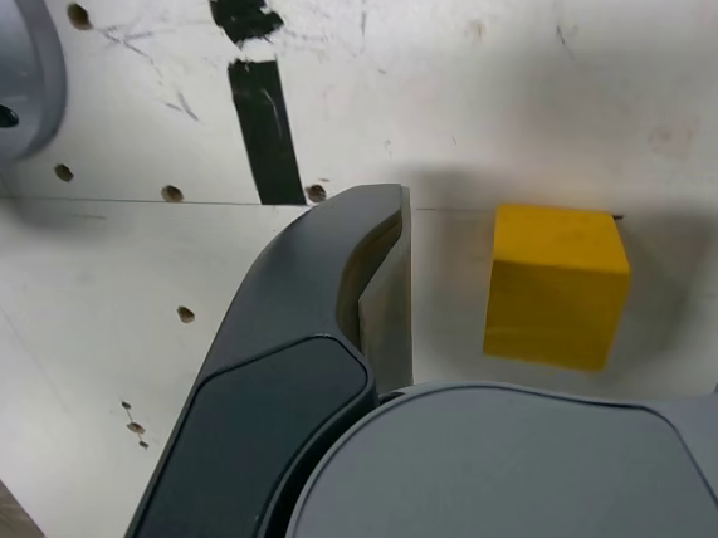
Tell me how wide the yellow cube is. (in meters)
0.038
From the camera, how far is the yellow cube? (in meters)
0.139
